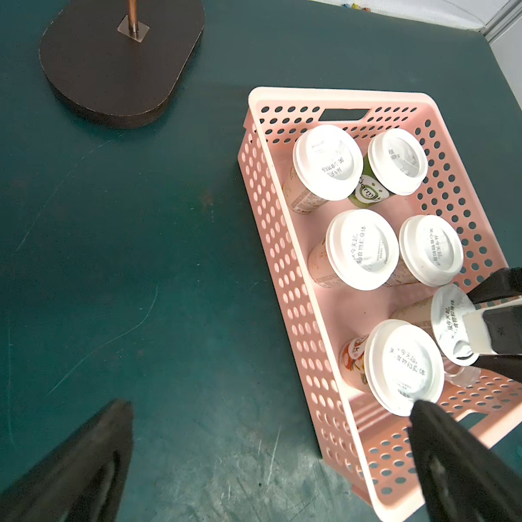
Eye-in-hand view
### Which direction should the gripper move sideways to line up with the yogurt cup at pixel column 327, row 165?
right

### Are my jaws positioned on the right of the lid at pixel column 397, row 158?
No.

